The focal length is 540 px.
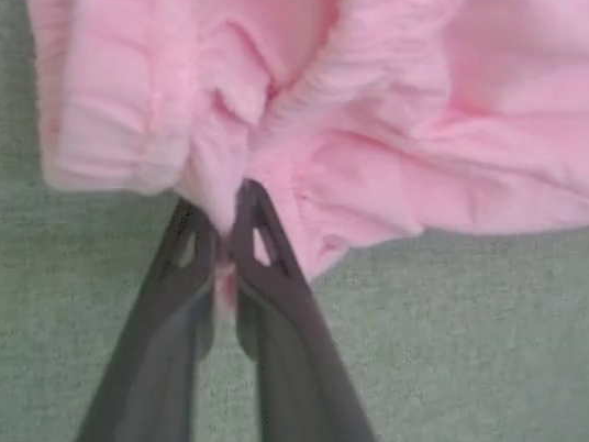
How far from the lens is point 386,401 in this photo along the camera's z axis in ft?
0.592

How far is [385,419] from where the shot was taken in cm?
18.2

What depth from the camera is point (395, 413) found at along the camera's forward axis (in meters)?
0.183

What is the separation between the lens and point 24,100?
0.110 m

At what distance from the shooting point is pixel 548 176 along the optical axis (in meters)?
0.182

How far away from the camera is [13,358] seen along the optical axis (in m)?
0.121

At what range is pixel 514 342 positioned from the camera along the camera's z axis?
0.203 meters

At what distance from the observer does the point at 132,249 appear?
12.9 centimetres

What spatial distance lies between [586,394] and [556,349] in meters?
0.028

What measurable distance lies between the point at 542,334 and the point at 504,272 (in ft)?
0.105

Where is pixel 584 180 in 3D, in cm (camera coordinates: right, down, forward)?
(8.9, -1.3, 18.4)

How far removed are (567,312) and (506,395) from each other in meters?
0.038

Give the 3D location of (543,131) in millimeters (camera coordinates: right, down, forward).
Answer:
(78, -29, 184)
